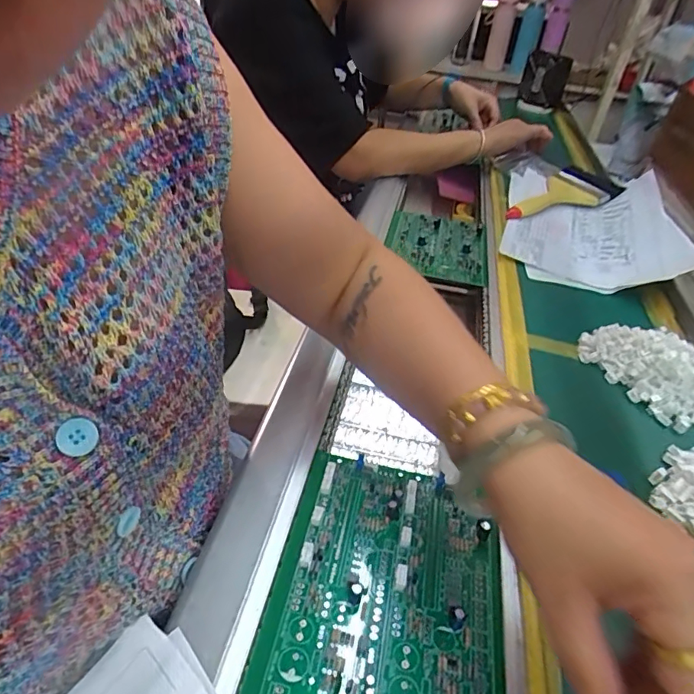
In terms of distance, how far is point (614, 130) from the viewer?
150.1cm

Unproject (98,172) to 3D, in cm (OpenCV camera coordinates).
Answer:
(-11.2, -7.9, 22.4)

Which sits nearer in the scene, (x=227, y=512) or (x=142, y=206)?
(x=142, y=206)

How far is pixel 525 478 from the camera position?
0.22 metres

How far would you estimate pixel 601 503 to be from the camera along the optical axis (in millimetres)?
199

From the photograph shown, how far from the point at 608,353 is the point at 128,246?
0.44m

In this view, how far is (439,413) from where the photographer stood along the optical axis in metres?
0.26

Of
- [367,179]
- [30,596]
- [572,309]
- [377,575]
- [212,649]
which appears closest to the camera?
[30,596]

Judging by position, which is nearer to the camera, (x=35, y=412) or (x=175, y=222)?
(x=35, y=412)

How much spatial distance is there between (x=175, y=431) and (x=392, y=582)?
0.16 m

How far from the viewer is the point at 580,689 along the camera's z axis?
0.617 ft

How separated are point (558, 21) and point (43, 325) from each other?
197.7 centimetres

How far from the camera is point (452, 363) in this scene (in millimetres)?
283

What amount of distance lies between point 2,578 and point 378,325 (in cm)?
23.3

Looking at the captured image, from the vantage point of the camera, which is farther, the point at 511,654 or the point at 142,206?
the point at 511,654

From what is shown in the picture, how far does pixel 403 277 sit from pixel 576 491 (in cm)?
18.8

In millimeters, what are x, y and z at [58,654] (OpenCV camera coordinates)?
(-134, 143, 230)

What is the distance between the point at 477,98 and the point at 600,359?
0.78 meters

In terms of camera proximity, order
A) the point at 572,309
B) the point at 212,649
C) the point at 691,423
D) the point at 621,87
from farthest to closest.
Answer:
the point at 621,87 > the point at 572,309 > the point at 691,423 > the point at 212,649

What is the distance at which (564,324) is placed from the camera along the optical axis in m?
0.53

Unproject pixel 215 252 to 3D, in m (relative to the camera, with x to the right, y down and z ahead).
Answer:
(-0.076, -0.054, 0.285)

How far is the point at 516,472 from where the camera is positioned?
0.734ft

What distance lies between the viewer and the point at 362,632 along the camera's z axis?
285mm
